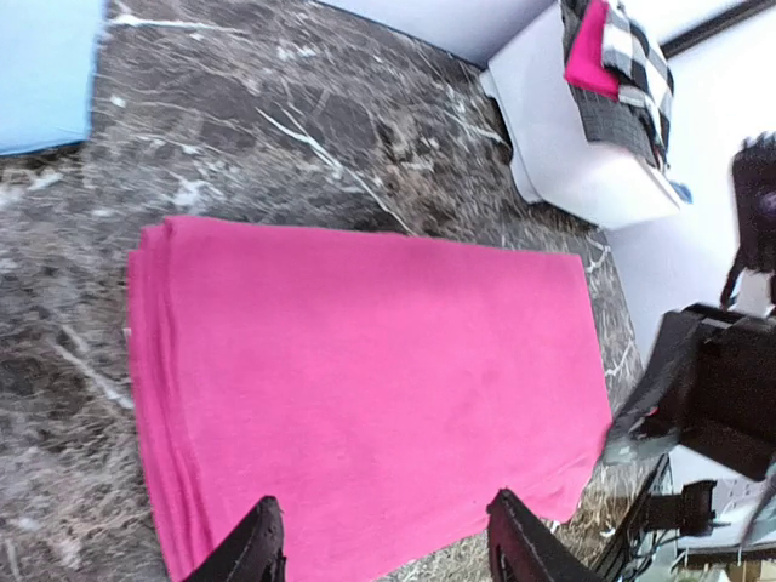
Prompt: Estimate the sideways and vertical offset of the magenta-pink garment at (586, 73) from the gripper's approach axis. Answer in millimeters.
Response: Shift 209 mm to the right and 150 mm up.

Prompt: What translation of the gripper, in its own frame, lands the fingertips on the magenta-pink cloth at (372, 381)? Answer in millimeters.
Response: In the end effector's own frame, reaching the magenta-pink cloth at (372, 381) takes a move of 6 mm to the left, 66 mm down and 147 mm forward.

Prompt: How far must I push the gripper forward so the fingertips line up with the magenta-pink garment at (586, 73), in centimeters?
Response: 34.9 cm more.

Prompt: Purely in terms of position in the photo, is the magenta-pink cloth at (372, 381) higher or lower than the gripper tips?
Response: The magenta-pink cloth at (372, 381) is higher in the photo.

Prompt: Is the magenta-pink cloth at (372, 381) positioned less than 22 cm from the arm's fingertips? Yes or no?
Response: yes

